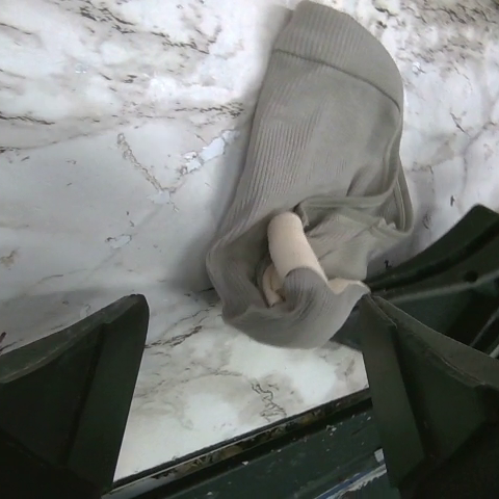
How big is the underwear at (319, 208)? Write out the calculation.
Physical size ≈ 15.1 cm
Edges: (277, 346), (373, 37)
Size in the image = sqrt((373 - 277)^2 + (346 - 37)^2) = 324 px
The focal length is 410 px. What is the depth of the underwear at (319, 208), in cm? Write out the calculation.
Distance = focal length * physical size / size in the image = 410 * 15.1 / 324 = 19.1 cm
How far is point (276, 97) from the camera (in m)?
0.177
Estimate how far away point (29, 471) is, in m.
0.077
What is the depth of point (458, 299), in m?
0.213
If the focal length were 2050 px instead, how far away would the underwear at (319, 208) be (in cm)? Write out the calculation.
Distance = focal length * physical size / size in the image = 2050 * 15.1 / 324 = 95.5 cm
